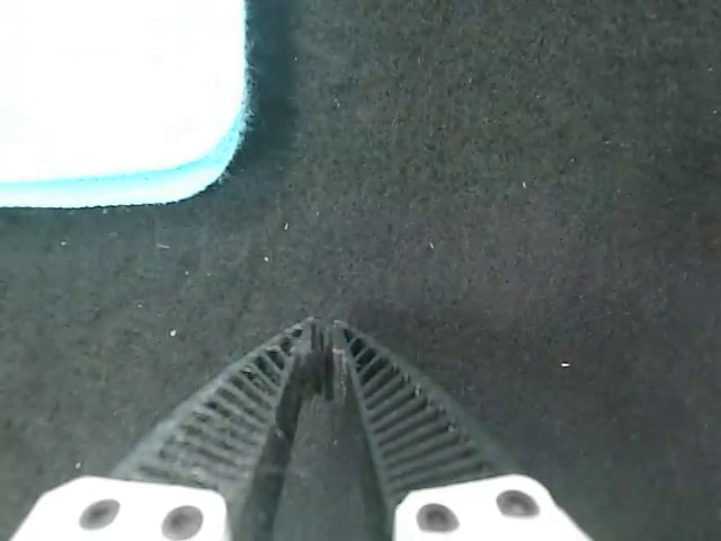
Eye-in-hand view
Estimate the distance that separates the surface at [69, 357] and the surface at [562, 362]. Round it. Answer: about 13 centimeters
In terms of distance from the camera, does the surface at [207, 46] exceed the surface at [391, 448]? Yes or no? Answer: yes
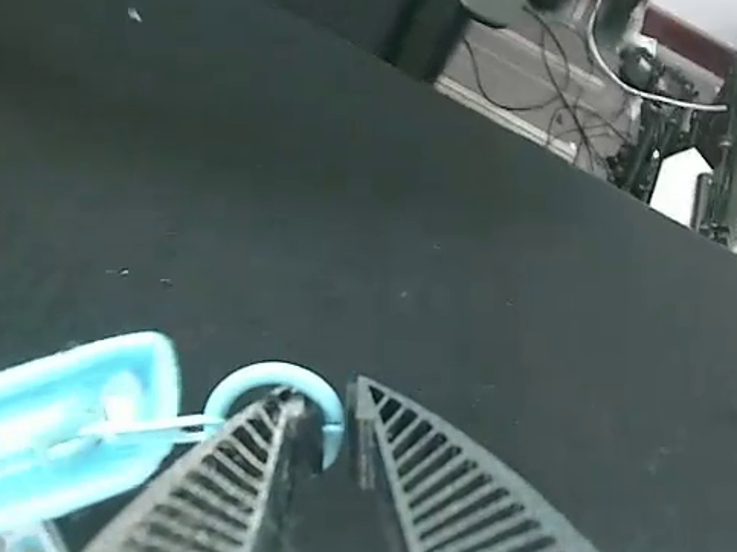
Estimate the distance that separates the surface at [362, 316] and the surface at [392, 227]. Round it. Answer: about 6 centimeters
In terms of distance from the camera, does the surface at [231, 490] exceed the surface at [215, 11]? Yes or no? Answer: no
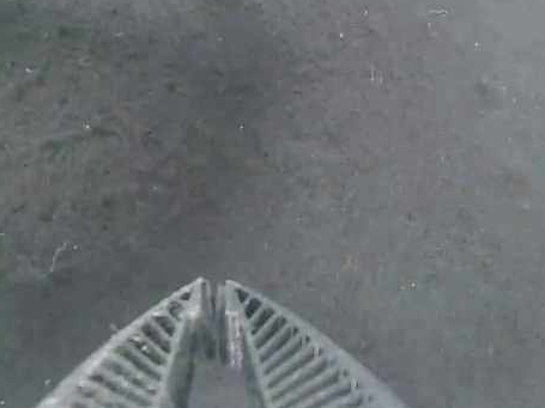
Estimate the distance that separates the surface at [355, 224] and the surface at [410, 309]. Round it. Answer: about 4 centimeters
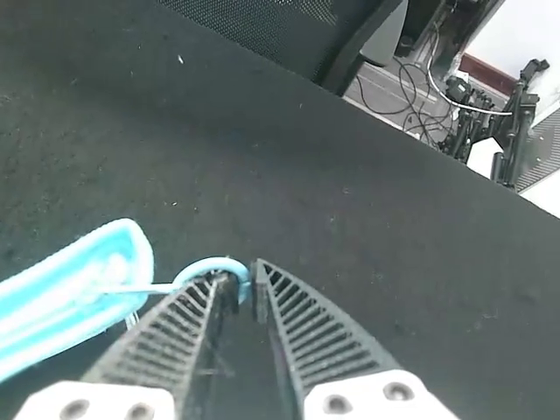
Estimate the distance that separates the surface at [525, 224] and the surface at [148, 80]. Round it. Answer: about 40 centimeters
